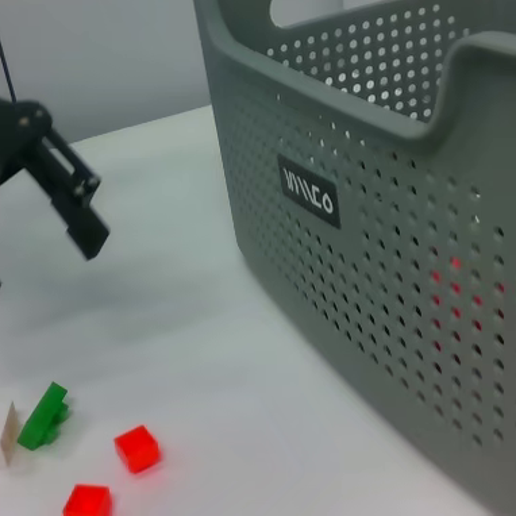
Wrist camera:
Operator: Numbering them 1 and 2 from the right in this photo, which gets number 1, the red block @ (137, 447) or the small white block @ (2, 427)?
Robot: the red block
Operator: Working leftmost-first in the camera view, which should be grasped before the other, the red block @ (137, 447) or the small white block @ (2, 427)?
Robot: the small white block
